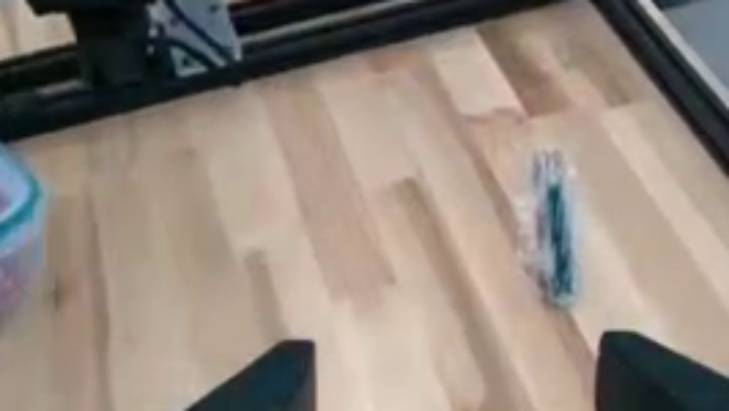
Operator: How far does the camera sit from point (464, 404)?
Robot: 48.8 centimetres.
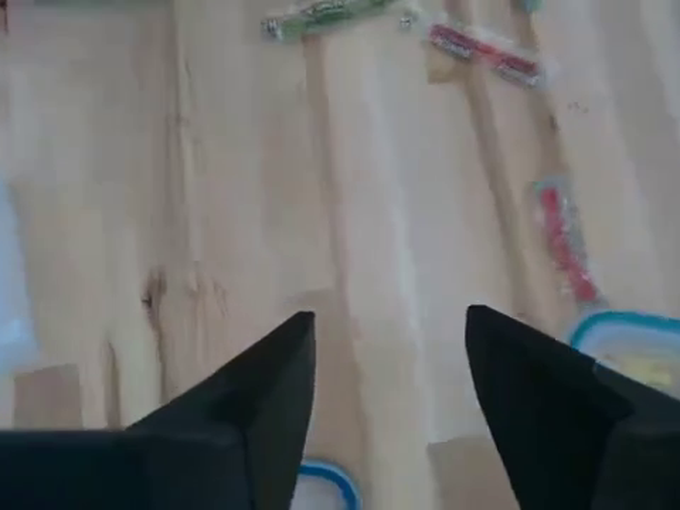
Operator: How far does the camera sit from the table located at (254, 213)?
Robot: 32.3 centimetres.
